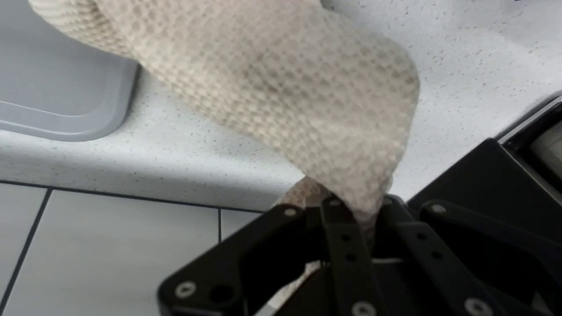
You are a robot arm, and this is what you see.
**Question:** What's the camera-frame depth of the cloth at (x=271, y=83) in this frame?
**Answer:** about 0.123 metres

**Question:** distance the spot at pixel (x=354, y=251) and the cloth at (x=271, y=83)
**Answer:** about 0.068 metres

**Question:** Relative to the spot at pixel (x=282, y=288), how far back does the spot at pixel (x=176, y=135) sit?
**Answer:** about 0.223 metres

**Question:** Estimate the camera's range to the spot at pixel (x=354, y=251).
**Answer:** about 0.093 metres

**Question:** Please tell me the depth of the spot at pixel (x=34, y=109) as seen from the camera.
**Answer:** about 0.294 metres

